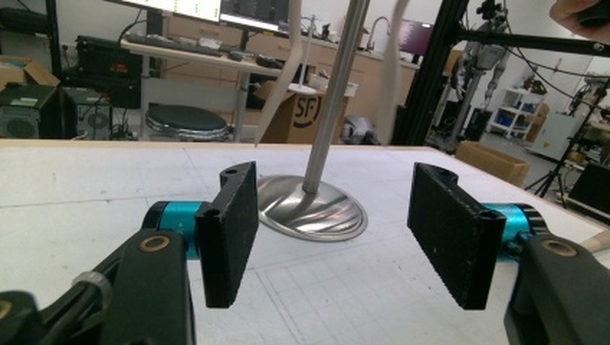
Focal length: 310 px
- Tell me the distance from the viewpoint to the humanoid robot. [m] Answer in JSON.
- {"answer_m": 3.133}
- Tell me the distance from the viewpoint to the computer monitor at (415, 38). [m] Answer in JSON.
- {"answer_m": 3.458}
